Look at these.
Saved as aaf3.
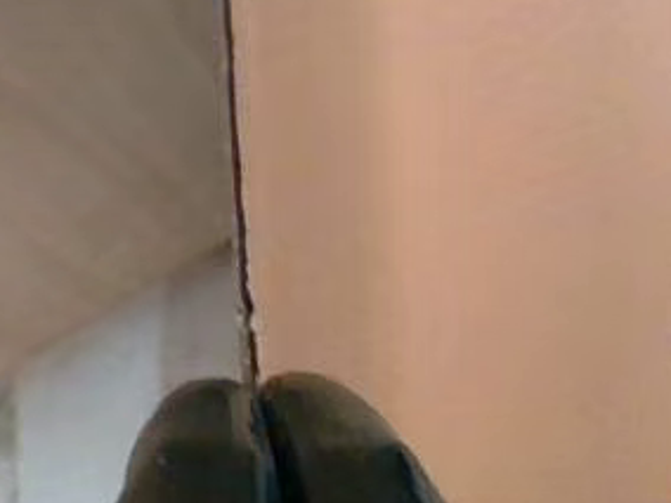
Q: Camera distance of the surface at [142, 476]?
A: Roughly 2.8 in
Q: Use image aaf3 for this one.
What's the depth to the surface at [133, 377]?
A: Roughly 30.0 in
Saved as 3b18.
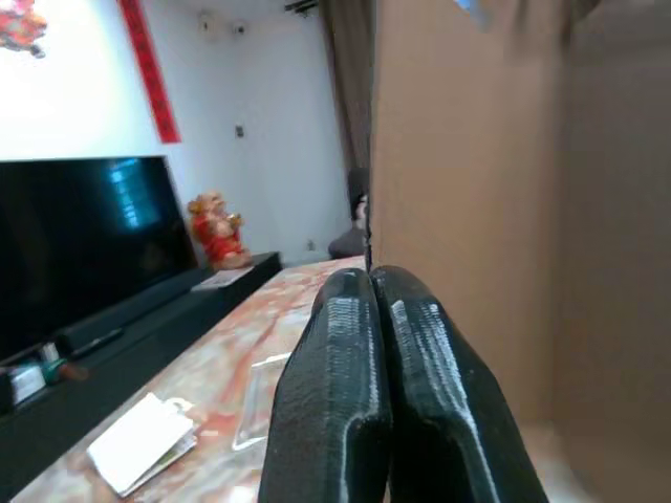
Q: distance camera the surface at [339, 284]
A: Roughly 3.1 in
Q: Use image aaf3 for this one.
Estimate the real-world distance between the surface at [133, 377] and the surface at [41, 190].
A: Roughly 12.9 in
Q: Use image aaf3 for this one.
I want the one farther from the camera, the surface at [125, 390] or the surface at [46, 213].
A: The surface at [125, 390]
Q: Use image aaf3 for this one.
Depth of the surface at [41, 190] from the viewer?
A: Roughly 18.2 in
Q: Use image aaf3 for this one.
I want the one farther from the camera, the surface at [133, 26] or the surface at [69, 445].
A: The surface at [69, 445]
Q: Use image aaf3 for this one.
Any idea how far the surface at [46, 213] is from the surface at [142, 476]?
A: Roughly 17.3 in
